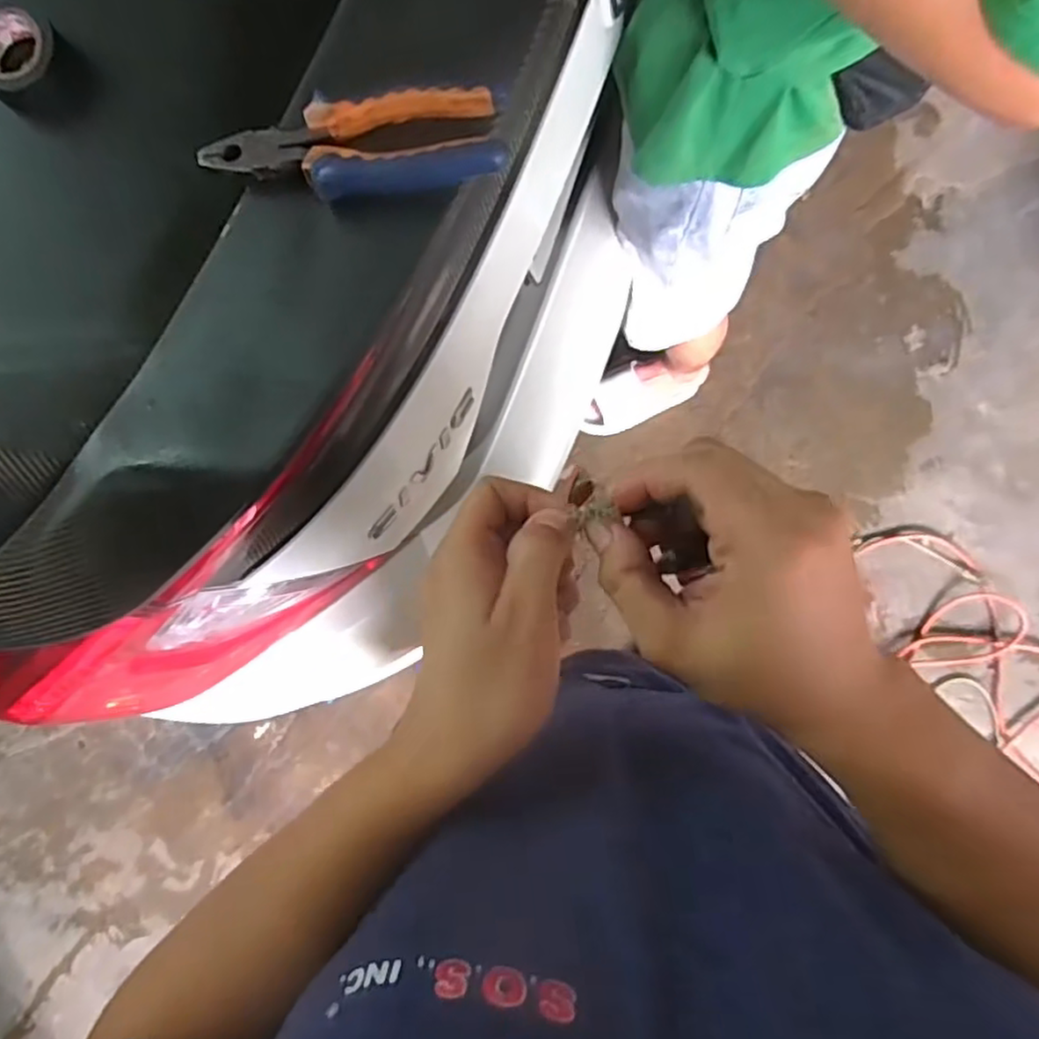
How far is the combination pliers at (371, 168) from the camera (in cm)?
38.3
